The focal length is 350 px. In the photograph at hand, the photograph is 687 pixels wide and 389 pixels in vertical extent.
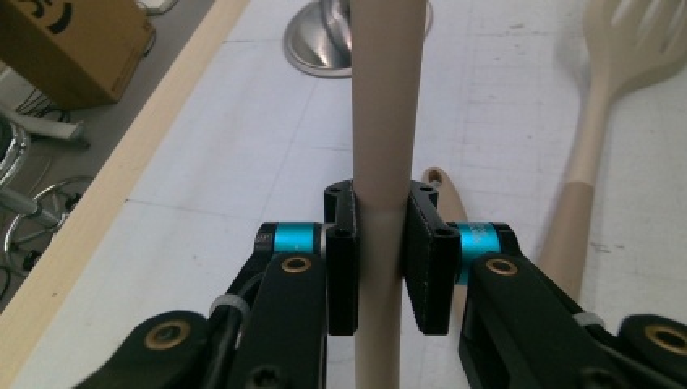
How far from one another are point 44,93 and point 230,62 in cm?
162.1

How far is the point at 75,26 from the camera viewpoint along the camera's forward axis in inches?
51.79

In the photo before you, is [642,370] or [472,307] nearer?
[642,370]

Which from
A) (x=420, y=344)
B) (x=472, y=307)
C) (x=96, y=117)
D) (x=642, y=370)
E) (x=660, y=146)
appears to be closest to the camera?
(x=642, y=370)

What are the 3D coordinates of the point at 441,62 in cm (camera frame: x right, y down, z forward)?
(8.2, -11.1, 29.6)

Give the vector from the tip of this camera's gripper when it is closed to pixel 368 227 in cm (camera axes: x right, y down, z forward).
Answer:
(-0.3, 0.1, -2.1)

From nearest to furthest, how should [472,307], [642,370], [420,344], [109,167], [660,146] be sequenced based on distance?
[642,370]
[472,307]
[420,344]
[660,146]
[109,167]

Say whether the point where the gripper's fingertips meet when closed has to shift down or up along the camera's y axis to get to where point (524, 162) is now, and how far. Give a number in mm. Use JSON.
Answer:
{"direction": "up", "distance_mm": 28}

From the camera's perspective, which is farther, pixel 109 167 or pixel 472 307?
pixel 109 167

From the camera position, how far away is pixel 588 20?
237 mm

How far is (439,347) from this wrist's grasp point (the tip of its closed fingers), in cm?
11.3

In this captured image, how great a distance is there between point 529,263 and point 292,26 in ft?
1.17

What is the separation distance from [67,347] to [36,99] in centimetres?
193.5

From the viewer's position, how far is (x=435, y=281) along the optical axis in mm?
79

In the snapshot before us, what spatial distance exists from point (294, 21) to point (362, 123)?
0.34 m

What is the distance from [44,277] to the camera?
0.900ft

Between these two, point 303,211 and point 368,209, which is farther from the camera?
point 303,211

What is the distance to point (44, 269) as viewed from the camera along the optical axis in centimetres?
27.9

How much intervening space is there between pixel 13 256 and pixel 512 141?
1476mm

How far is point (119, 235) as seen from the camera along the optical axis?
27.7 cm

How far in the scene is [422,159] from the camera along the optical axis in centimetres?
25.0

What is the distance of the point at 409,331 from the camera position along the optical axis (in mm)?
195

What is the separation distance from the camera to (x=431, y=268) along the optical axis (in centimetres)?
7.8

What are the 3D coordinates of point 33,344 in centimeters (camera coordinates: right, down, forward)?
(-21.7, 10.5, 24.5)

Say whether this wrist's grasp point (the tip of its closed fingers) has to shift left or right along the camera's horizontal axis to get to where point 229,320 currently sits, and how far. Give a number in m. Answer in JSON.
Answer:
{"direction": "left", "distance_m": 0.030}

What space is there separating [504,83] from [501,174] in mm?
84

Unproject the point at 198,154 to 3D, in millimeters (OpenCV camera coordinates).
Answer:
(-126, -34, 304)
